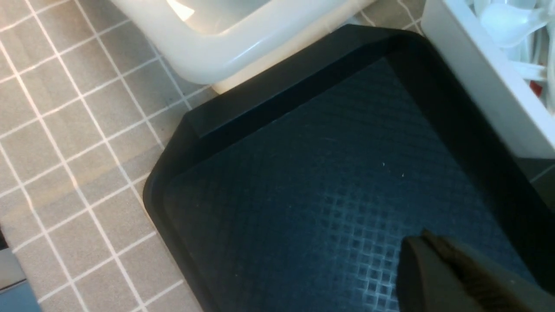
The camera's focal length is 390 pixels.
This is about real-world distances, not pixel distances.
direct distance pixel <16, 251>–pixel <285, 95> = 26.6 cm
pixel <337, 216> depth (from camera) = 35.2 cm
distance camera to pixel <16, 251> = 33.4 cm
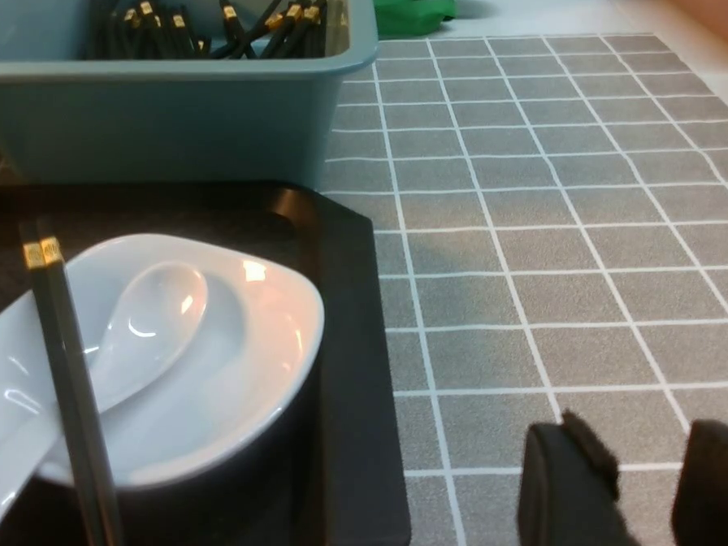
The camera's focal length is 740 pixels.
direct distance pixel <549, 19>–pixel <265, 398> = 48.2 cm
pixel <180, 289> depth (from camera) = 31.6 cm
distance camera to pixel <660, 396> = 30.2 cm
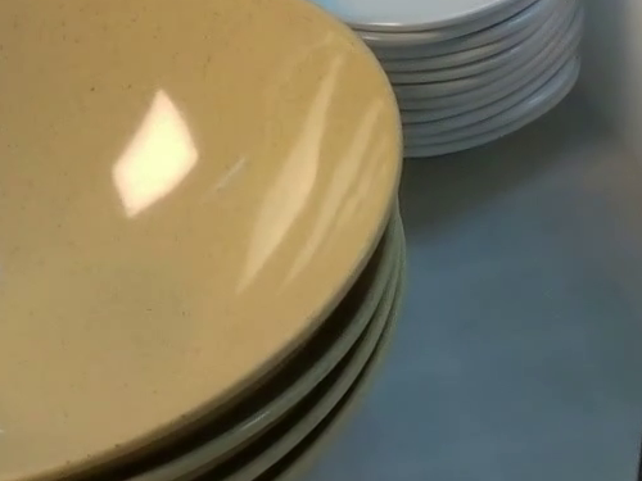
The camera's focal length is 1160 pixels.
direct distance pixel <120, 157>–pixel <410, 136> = 11.5 cm
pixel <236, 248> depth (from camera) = 38.2 cm
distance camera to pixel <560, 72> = 46.4 cm
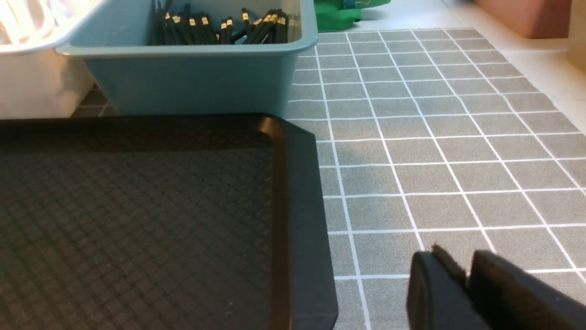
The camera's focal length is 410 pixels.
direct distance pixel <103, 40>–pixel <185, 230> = 24.0 cm
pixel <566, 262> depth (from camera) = 27.8 cm
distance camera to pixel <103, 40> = 42.2 cm
